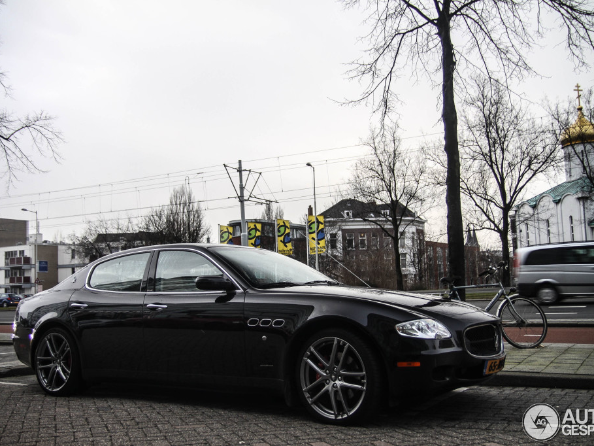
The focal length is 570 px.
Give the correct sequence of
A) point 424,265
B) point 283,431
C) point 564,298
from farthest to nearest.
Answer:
point 424,265
point 564,298
point 283,431

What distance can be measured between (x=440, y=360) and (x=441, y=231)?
36.5 metres

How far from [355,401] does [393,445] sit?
1.77 ft

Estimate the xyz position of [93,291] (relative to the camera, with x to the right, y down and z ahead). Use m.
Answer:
(-2.06, 0.70, 5.77)

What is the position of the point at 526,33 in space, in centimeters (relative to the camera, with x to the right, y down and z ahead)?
(348, -287, 878)

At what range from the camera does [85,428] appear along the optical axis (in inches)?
169

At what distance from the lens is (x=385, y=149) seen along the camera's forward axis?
136 ft

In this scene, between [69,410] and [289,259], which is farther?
[289,259]

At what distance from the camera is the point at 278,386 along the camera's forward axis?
4416mm

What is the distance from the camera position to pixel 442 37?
8.06 meters

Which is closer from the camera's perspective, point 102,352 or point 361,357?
point 361,357

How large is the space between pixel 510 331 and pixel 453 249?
1.31 metres

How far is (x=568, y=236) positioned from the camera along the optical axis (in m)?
61.0

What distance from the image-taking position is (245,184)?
3187cm

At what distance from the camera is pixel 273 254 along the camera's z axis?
578cm

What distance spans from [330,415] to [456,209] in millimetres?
4457

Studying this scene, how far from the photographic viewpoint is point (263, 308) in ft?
15.0

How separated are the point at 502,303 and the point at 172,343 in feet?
15.8

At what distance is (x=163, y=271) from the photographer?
5.39 meters

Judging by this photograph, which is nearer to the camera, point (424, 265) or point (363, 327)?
point (363, 327)

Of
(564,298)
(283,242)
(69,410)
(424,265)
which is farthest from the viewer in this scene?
(424,265)

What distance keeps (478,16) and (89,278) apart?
6.72 meters

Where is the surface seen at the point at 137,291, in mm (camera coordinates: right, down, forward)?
(-1522, 658, 5432)
